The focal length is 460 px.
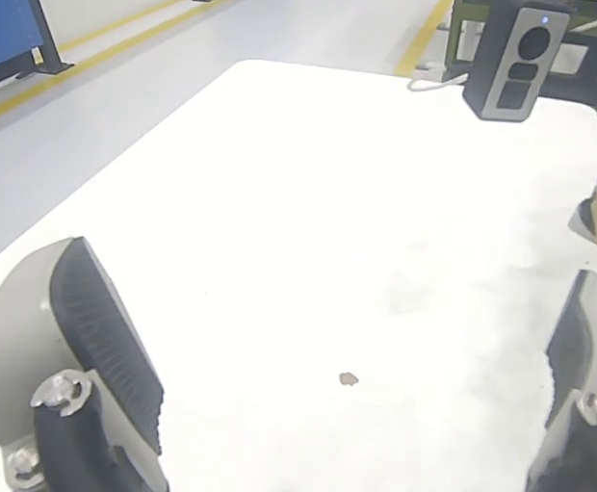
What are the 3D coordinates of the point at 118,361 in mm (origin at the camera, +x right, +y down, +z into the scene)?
(-36, 23, 96)

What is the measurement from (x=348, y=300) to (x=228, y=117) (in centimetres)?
36.4

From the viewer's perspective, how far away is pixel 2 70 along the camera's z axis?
2.189 meters

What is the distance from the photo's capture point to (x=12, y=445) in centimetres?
8.3

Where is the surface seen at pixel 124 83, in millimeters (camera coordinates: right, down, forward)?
(-823, -774, 2286)

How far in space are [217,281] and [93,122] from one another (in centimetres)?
184.7

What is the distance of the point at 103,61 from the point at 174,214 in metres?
2.373

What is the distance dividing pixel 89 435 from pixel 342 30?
10.373 ft

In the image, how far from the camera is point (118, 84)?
2286 millimetres

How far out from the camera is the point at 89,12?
2554 millimetres

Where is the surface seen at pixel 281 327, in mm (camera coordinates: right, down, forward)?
(-13, 65, 371)

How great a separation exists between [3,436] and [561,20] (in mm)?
271

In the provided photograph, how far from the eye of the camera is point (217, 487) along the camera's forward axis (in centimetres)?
27.9

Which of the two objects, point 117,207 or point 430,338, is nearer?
point 430,338

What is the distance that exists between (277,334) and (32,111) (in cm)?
215.1

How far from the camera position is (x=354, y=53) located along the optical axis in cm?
259.9

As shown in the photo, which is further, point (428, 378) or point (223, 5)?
point (223, 5)

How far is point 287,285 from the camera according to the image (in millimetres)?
407

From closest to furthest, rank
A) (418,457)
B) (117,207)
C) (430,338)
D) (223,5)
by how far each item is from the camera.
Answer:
(418,457) < (430,338) < (117,207) < (223,5)

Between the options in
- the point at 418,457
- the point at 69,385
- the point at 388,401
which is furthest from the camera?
the point at 388,401

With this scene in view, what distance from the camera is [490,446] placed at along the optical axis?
287 millimetres

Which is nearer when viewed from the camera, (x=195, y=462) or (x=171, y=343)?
(x=195, y=462)

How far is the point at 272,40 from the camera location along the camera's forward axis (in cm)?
273.2
